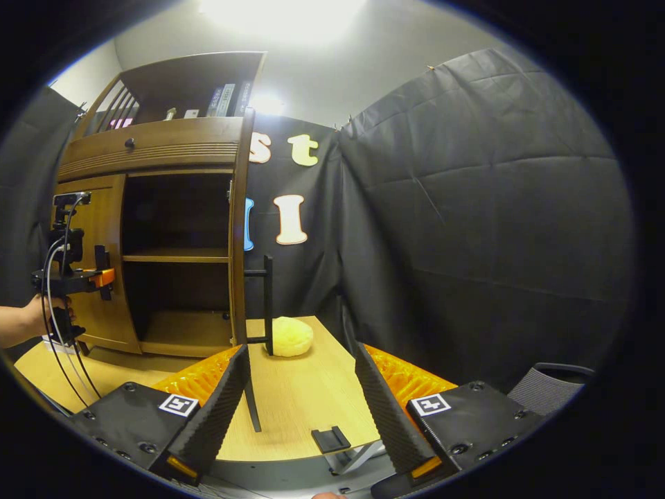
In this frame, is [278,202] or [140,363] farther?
[278,202]

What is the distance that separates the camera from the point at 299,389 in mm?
481

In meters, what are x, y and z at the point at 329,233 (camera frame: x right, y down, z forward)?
(-0.018, -0.110, 1.379)

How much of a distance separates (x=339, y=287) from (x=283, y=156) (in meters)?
1.015

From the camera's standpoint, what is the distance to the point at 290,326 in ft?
2.220

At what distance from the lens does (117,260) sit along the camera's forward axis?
32.9cm

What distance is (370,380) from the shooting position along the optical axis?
0.350 ft

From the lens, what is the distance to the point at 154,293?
0.681 metres

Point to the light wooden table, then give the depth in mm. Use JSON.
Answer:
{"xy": [302, 409], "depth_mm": 400}

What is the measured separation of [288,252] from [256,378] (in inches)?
35.93

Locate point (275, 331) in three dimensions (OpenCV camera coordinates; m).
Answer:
(-0.179, 0.303, 0.659)

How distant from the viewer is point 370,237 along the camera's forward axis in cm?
108.0

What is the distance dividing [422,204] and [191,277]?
3.106 feet

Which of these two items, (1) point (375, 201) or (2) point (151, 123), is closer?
(2) point (151, 123)

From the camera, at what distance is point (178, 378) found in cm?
7.7

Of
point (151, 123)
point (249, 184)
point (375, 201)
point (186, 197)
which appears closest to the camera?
point (151, 123)

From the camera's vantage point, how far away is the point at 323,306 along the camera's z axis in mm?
1345

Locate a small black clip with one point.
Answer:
(331, 439)

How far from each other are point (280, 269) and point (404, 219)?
2.657ft
